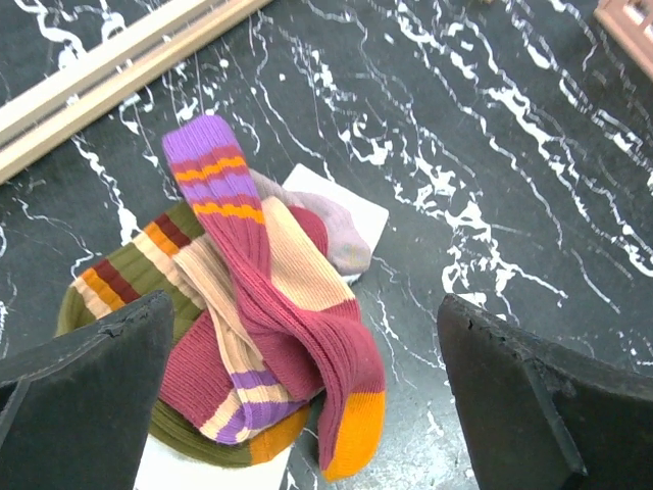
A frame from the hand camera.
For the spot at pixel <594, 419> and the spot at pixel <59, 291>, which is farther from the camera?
the spot at pixel <59, 291>
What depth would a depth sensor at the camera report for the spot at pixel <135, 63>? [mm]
approx. 321 millimeters
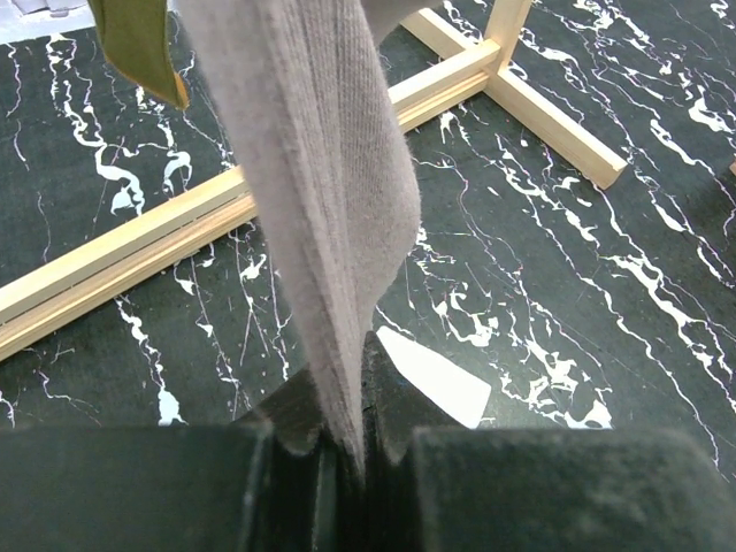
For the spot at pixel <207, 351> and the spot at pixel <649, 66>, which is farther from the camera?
the spot at pixel <649, 66>
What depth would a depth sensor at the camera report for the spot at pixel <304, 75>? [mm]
approx. 65 millimeters
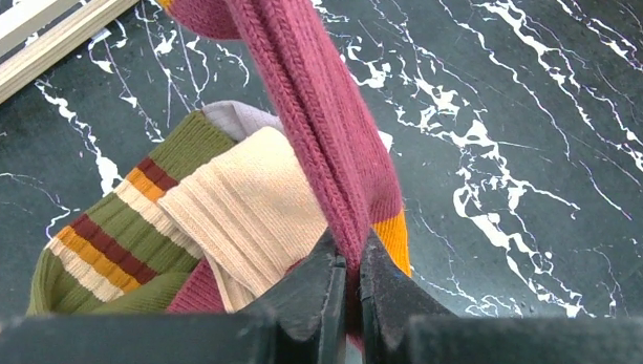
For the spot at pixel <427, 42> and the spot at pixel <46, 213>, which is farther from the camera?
the spot at pixel <427, 42>
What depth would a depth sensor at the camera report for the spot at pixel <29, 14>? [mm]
approx. 280 millimeters
